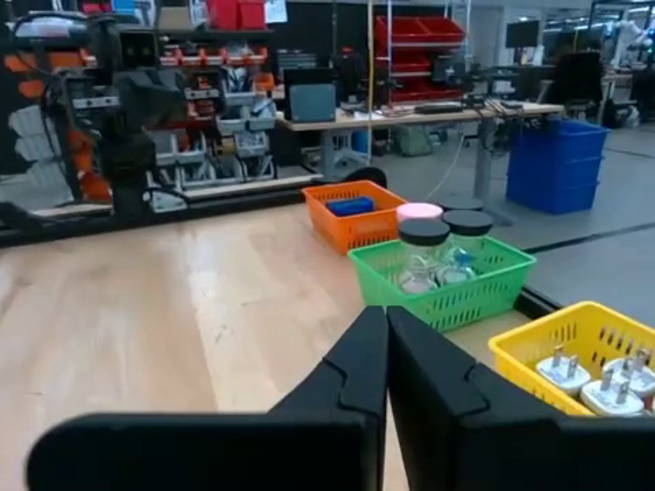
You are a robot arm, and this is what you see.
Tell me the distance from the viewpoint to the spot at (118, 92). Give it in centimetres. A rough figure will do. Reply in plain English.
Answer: Looking through the camera, the spot at (118, 92) is about 51 cm away.
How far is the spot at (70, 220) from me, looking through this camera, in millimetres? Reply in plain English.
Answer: Along the camera's viewing axis, the spot at (70, 220) is 689 mm out.
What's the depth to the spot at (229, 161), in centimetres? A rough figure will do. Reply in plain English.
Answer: From where the picture was taken, the spot at (229, 161) is about 234 cm away.
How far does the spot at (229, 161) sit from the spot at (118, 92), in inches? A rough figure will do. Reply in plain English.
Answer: Between the spot at (118, 92) and the spot at (229, 161), the distance is 73 in.
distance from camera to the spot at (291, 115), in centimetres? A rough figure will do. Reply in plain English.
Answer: From where the picture was taken, the spot at (291, 115) is about 221 cm away.
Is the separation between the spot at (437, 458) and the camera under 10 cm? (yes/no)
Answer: yes
